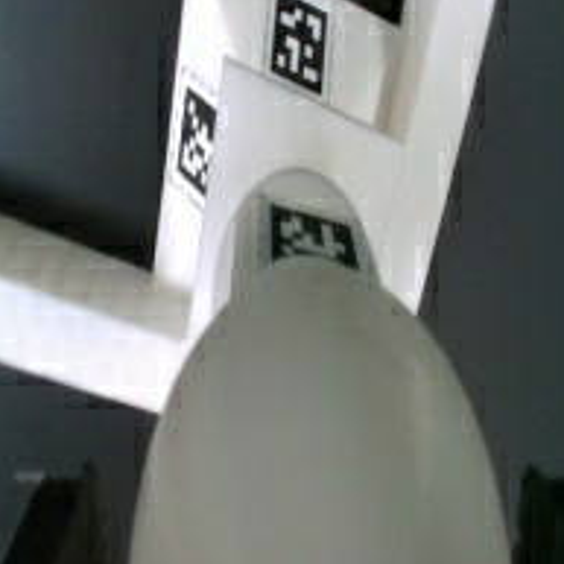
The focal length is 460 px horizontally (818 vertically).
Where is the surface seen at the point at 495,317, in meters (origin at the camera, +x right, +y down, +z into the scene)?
(0.105, 0.010, 0.230)

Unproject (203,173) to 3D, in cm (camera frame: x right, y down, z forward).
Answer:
(-3.0, -2.3, 17.5)

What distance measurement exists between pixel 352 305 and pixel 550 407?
0.222 metres

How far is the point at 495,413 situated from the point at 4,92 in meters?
0.243

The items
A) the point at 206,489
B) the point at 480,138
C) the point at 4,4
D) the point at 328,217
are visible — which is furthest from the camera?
the point at 480,138

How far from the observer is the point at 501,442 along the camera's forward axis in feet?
0.816

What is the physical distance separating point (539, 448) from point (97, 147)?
23.8 cm

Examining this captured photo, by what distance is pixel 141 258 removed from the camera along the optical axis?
201 millimetres

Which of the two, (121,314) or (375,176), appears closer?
(375,176)

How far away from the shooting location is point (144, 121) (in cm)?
18.9

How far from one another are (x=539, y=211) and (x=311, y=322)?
7.57 inches

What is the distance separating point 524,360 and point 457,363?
36mm

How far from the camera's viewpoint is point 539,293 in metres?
0.230

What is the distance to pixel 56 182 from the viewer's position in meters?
0.191

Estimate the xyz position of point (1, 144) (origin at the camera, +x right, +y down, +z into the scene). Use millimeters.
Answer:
(-113, -31, 185)

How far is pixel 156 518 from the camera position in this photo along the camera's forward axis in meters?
0.066

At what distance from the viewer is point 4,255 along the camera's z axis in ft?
0.578

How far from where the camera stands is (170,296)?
0.629 ft

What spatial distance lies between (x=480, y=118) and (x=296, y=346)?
0.170 m

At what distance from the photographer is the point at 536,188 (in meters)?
0.217

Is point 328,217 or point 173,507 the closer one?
point 173,507

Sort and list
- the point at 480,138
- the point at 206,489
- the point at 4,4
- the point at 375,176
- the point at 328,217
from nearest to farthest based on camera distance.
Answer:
1. the point at 206,489
2. the point at 328,217
3. the point at 375,176
4. the point at 4,4
5. the point at 480,138

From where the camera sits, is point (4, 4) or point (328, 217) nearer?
point (328, 217)
